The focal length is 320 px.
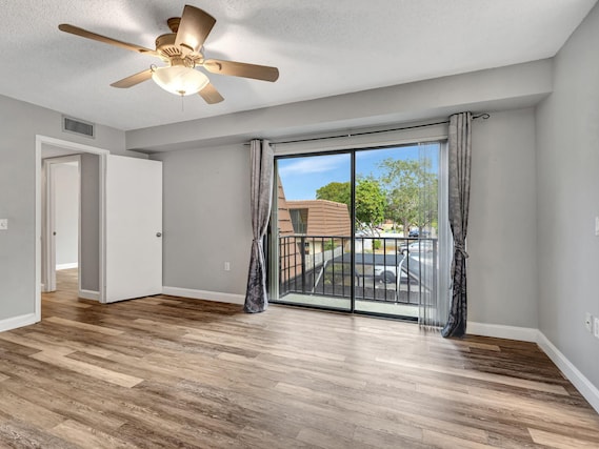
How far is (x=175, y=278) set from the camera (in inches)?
183

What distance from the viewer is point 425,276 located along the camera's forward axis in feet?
10.8

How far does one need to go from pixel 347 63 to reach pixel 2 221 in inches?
144

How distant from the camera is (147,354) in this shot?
2.58 metres

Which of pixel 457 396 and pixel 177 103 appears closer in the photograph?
pixel 457 396

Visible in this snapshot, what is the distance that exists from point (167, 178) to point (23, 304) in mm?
2309

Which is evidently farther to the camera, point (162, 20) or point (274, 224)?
point (274, 224)

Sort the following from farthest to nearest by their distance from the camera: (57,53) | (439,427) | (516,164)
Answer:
(516,164) > (57,53) > (439,427)

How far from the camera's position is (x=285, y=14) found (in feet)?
6.44

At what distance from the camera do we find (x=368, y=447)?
1572mm

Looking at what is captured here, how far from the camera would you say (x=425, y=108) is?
297cm

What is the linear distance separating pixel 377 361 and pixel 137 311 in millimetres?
2875

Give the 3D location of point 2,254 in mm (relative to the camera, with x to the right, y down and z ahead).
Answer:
(-3019, 310, 3112)

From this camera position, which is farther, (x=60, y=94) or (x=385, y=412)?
(x=60, y=94)

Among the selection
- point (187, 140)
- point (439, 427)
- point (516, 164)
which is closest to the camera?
point (439, 427)

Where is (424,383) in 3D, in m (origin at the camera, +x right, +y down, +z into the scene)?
(0.85, 1.08, 2.20)

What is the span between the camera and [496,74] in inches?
108

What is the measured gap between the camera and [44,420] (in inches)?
67.1

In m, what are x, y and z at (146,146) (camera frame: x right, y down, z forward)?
(-2.14, -1.09, 4.36)

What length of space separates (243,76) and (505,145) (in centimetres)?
247

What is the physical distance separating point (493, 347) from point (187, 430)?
255cm

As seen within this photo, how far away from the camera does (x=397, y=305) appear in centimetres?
423

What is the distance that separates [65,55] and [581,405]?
4.23m
